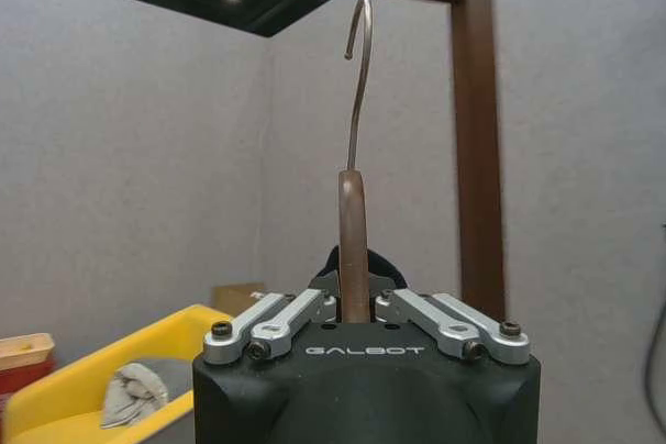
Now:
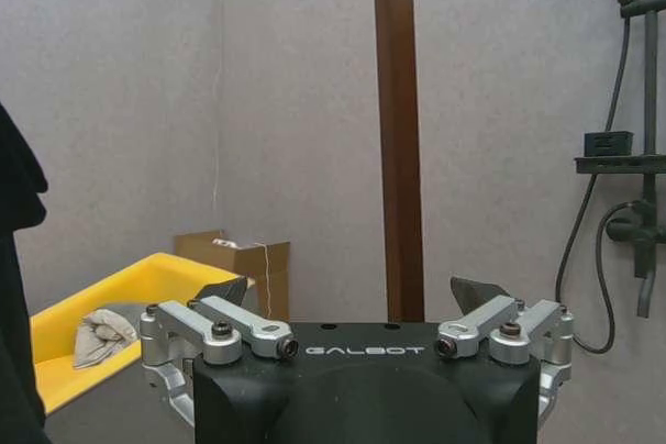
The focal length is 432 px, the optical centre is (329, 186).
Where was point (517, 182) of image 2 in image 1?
[590, 249]
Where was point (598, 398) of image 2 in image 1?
out of view
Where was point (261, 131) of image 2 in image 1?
[305, 183]
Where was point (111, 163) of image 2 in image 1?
[156, 210]
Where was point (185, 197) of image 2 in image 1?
[225, 247]
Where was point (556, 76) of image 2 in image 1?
[634, 132]
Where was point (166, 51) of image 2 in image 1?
[216, 102]
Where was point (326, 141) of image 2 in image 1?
[374, 196]
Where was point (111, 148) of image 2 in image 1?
[157, 196]
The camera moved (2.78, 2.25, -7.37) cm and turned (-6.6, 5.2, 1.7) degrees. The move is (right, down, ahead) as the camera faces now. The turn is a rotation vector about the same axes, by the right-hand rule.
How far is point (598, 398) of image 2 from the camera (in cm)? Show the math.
In image 1: out of view, so can't triangulate
Depth ≈ 116.0 cm
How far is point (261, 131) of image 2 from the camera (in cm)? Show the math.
In image 1: (305, 183)
Lens distortion: small
Without the rotation = (305, 183) rotated by (6.6, -5.2, -1.7) degrees = (264, 134)
Parallax in x = 264 - 261 = 3 px, too small to triangulate
Depth ≈ 196.2 cm
